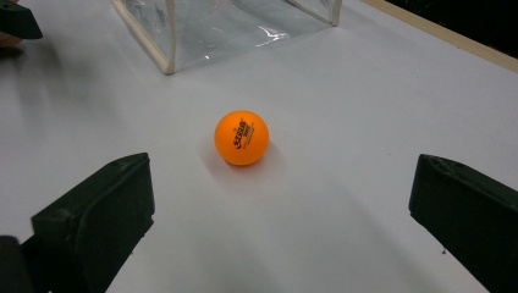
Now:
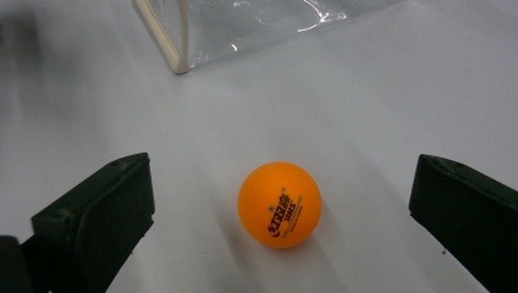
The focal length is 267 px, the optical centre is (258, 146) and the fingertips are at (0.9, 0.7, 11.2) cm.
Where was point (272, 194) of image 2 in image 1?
[235, 121]
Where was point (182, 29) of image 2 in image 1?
[172, 46]
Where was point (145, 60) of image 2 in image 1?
[141, 66]
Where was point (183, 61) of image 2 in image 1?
[172, 65]
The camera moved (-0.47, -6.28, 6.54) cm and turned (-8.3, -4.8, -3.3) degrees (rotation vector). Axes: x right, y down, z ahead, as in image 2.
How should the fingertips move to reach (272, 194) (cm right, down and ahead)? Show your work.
In image 1: (235, 121)
Lens distortion: small
Without the rotation = (235, 121) rotated by (8.3, 4.8, 3.3) degrees = (260, 81)
Parallax in y = 81 − 194 = -113 px
Pixels from centre = 81 − 146 = -65 px
Depth = (focal length × move down − pixels from centre × move ahead) ÷ parallax = (267 × (-6.28) − (-65) × 6.54) ÷ (-113) = (-1676.76 − (-425.1)) ÷ (-113) = -1251.66 ÷ (-113) = 11.1 cm
Right of the camera = (x − centre x) × depth ÷ focal length = (272 − 258) × 11.1 ÷ 267 = 0.6 cm
Down from the camera = (y − centre y) × depth ÷ focal length = (194 − 146) × 11.1 ÷ 267 = 2.0 cm
From the fingertips = (right, down, depth) − fingertips = (0.6, 2.0, 11.1) − (0.9, 0.7, 11.2) = (-0.3, 1.3, -0.1) cm
If I closed now, would that point be between the fingertips? maybe
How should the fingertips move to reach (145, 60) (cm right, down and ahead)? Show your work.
In image 1: (141, 66)
Lens distortion: small
Without the rotation = (141, 66) rotated by (8.3, 4.8, 3.3) degrees = (167, 19)
Parallax in y = 19 − 60 = -41 px
Pixels from centre = 19 − 146 = -127 px
Depth = (focal length × move down − pixels from centre × move ahead) ÷ parallax = (267 × (-6.28) − (-127) × 6.54) ÷ (-41) = (-1676.76 − (-830.58)) ÷ (-41) = -846.18 ÷ (-41) = 20.6 cm
Right of the camera = (x − centre x) × depth ÷ focal length = (145 − 258) × 20.6 ÷ 267 = -8.7 cm
Down from the camera = (y − centre y) × depth ÷ focal length = (60 − 146) × 20.6 ÷ 267 = -6.6 cm
From the fingertips = (right, down, depth) − fingertips = (-8.7, -6.6, 20.6) − (0.9, 0.7, 11.2) = (-9.6, -7.3, 9.4) cm
If I closed now, would that point be between the fingertips? no
